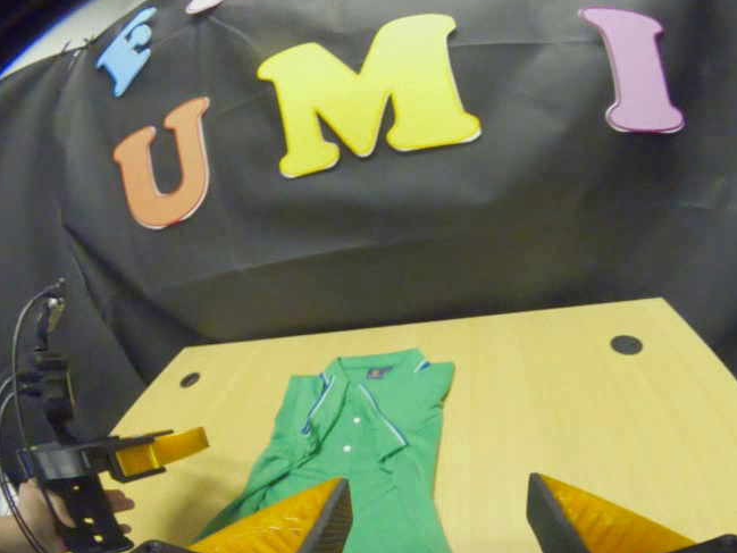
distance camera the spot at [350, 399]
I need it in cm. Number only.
49.5
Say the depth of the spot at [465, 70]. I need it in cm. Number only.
51.1
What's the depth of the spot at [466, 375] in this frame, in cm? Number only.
49.1
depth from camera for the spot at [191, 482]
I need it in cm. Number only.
39.2
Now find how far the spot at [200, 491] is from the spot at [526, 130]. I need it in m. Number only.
0.776
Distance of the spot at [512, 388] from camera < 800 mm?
yes
